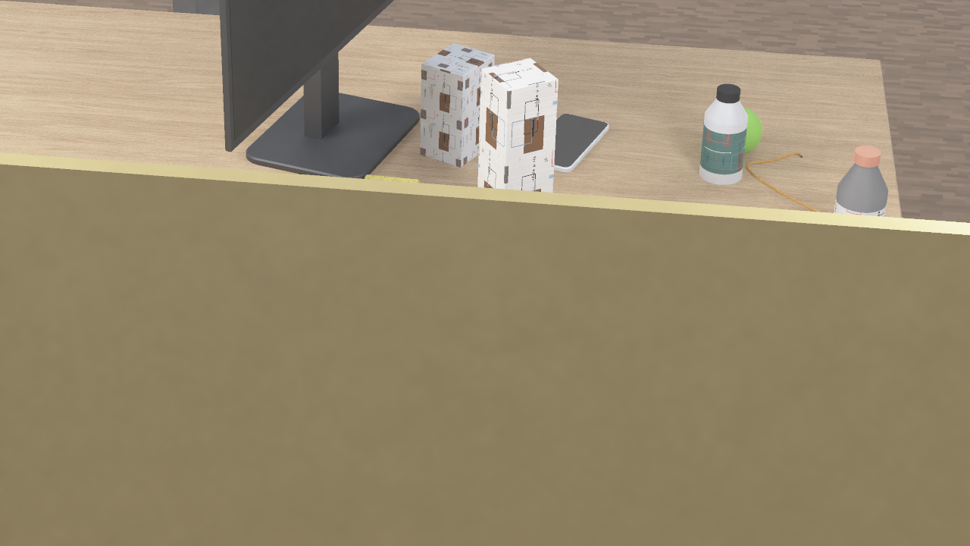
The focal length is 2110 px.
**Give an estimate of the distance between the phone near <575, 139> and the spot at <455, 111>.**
0.19 meters

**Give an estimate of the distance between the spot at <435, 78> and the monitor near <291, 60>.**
0.20 meters

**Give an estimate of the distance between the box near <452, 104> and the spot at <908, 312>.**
1.07 meters

